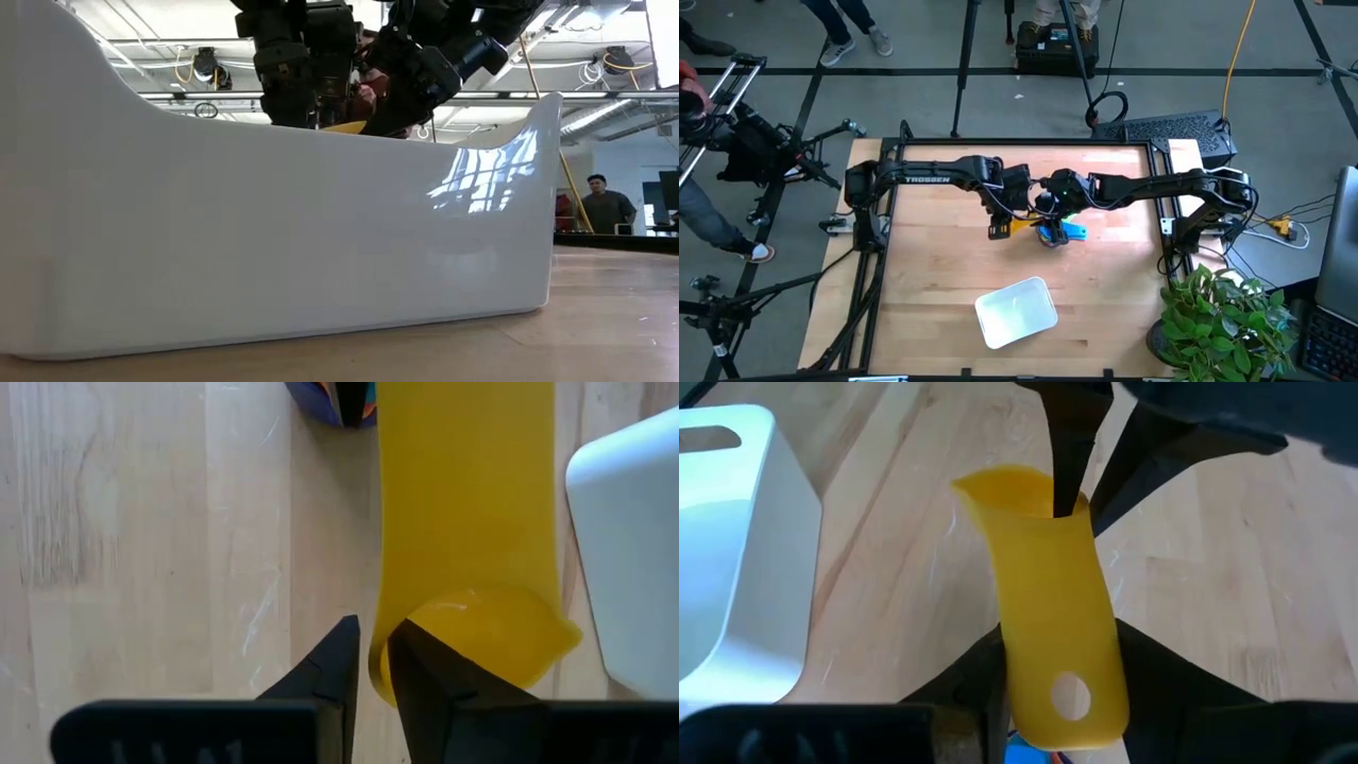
1. Work out how far the basket at (636, 541) is from the camera's viewpoint. (in millimeters)
Roughly 191 mm.
2. i need the depth for pixel (248, 615)
(in millimeters)
Roughly 205 mm.
3. So how far away from us is pixel (431, 647) in this picture in millimeters?
Roughly 80 mm.
